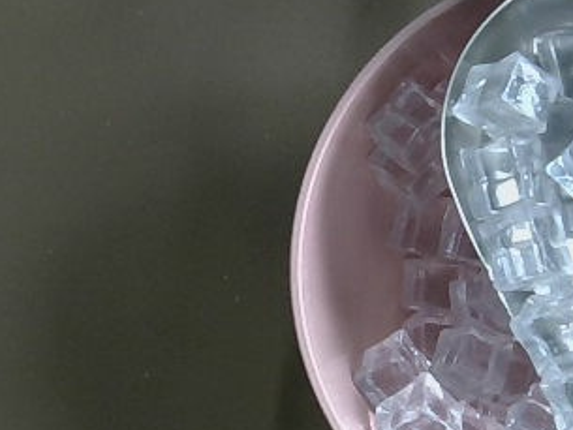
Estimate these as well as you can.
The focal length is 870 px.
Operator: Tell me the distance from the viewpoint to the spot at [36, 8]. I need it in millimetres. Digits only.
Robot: 387
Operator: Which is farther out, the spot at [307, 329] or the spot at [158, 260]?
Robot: spot at [158, 260]
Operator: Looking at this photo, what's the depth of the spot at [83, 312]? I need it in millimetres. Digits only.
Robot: 368
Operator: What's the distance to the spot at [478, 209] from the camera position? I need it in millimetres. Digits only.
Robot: 275
